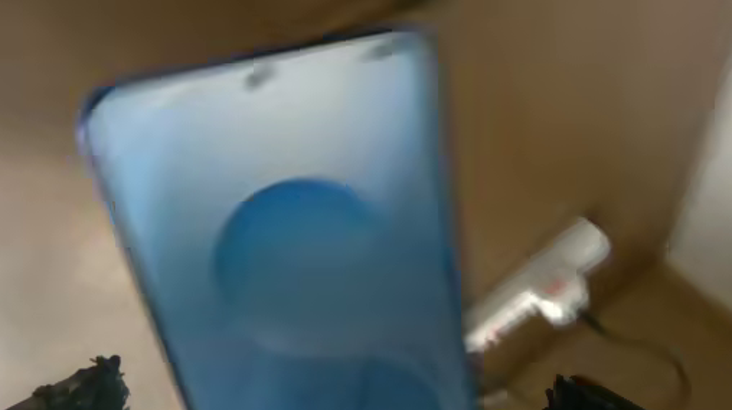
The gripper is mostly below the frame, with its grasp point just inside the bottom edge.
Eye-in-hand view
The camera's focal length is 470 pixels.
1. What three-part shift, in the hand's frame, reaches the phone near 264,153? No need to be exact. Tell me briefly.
Looks like 17 millimetres left, 43 millimetres up and 28 millimetres forward.
